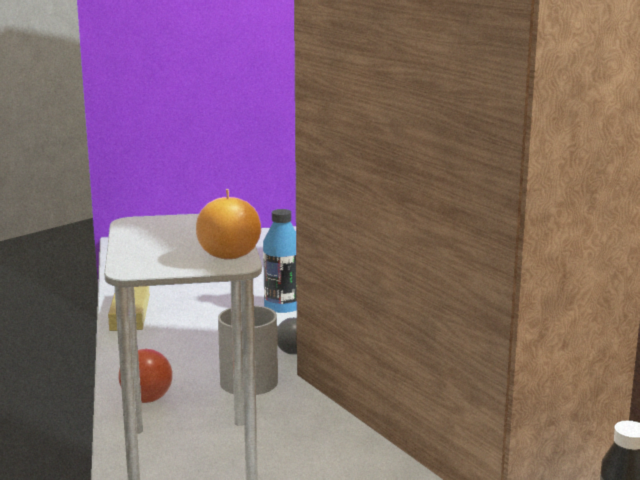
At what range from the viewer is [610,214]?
3.294 feet

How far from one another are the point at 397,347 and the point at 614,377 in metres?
0.234

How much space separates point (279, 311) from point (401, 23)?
0.629 metres

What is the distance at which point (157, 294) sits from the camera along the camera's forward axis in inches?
64.13

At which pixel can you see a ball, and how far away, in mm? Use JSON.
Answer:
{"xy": [153, 375], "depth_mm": 1252}

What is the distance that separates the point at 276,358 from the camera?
1.317 metres

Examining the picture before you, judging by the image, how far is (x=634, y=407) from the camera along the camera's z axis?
1.686 m

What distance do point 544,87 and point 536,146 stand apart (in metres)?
0.053

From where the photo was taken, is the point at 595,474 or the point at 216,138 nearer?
the point at 595,474

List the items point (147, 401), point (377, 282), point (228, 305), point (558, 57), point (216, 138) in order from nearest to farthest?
point (558, 57) → point (377, 282) → point (147, 401) → point (228, 305) → point (216, 138)

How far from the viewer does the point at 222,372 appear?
131.2 cm

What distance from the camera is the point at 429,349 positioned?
43.15 inches

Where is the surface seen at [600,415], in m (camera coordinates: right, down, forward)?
(0.295, 0.185, 1.083)

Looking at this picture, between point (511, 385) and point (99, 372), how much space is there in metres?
0.604

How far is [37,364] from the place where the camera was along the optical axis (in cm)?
340.0

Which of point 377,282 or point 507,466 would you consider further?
point 377,282

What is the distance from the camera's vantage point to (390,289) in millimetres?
1138

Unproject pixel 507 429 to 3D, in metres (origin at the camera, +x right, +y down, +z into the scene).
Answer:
(0.185, 0.187, 1.015)
